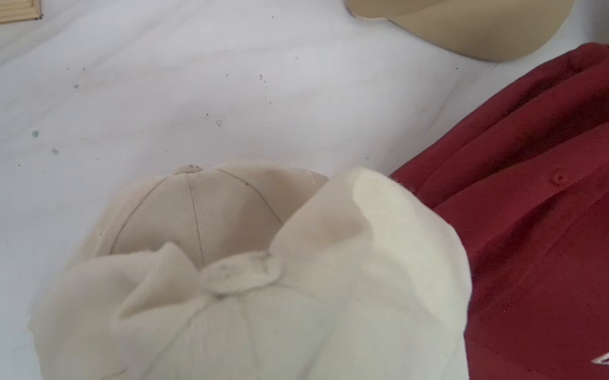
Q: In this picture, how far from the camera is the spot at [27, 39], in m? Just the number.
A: 0.250
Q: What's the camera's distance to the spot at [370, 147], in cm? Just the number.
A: 30.0
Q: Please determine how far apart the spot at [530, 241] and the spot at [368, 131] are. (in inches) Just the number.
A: 5.1
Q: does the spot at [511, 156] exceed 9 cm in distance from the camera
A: yes
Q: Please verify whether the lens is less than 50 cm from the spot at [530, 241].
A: yes
